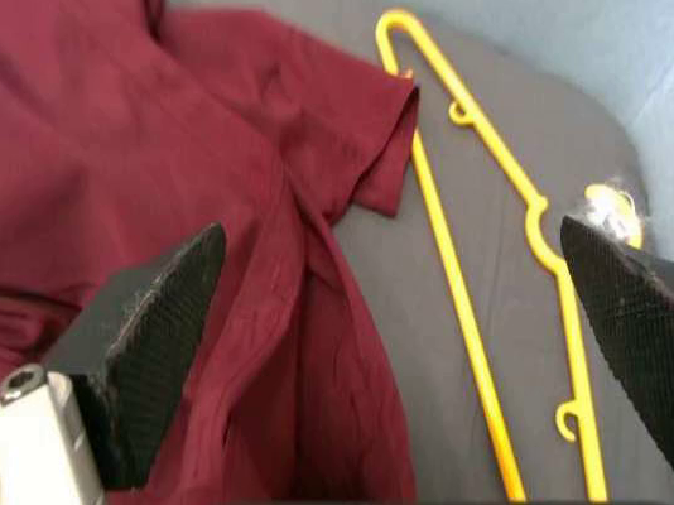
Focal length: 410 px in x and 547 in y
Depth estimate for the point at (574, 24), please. 0.451 m.
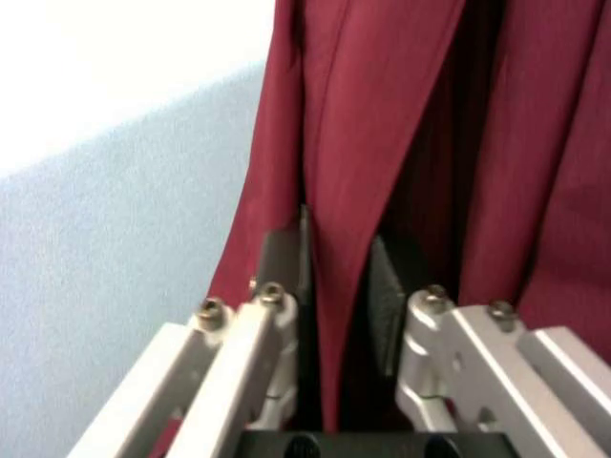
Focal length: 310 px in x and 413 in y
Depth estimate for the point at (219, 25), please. 0.592 m.
